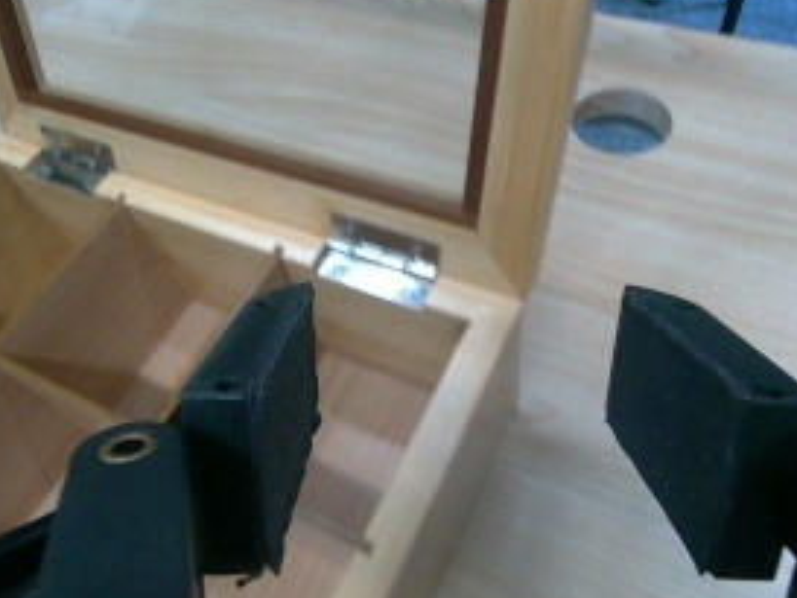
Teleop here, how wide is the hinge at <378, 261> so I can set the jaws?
0.021 meters.
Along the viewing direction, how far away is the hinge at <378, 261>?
0.198 meters.
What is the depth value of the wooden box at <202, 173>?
0.217 meters.
